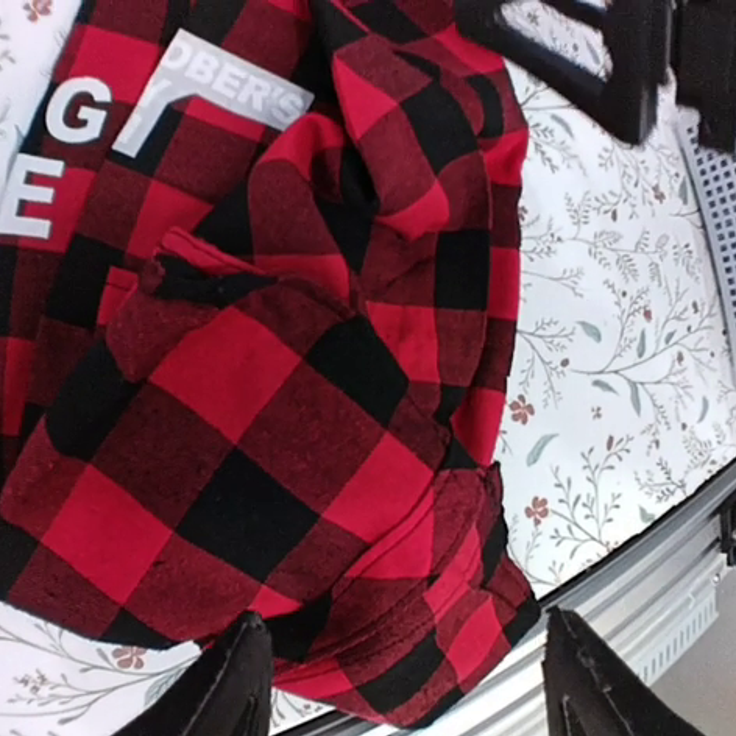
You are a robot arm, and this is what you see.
the cloth at (298, 370) side relative to gripper (left/right):
Left.
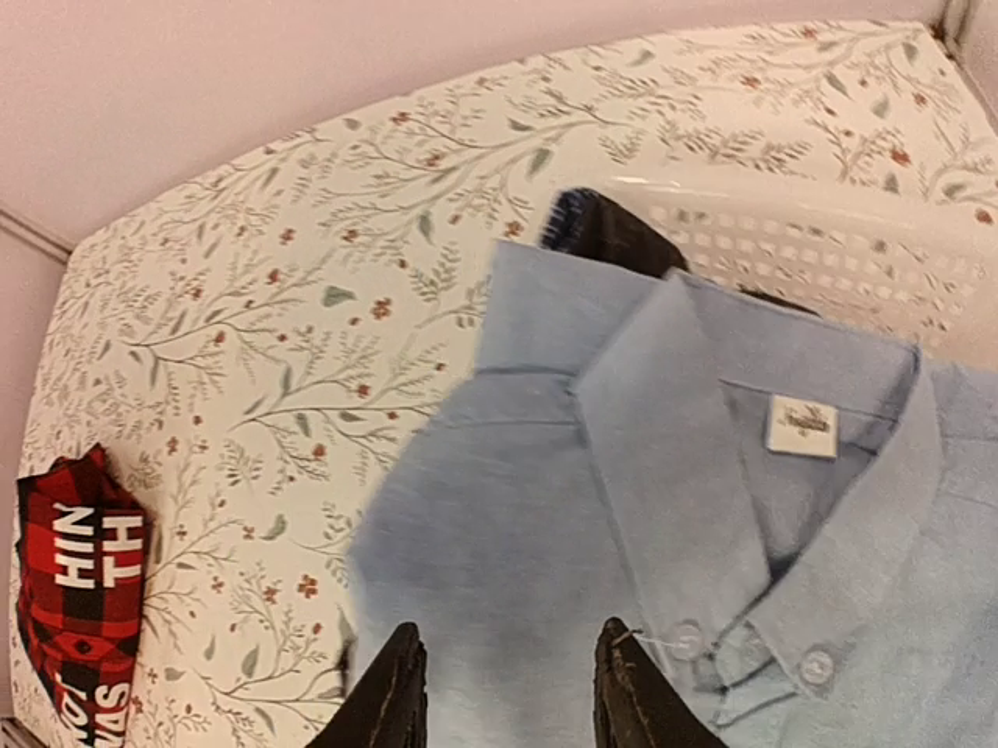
the cloth at (84, 530) side relative to gripper (left/right):
Left.
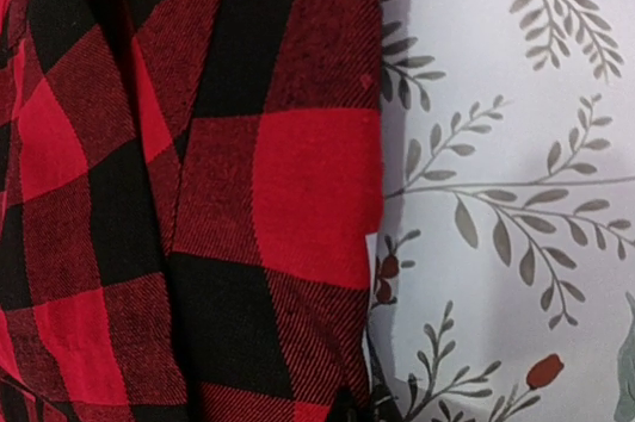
the cloth at (179, 163) side relative to gripper (left/right):
Left.
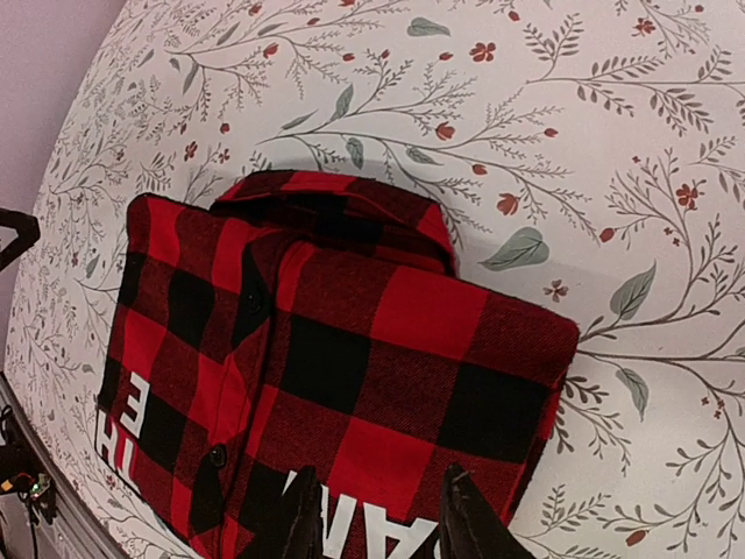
the cloth at (298, 326) side relative to gripper (left/right):
Left.
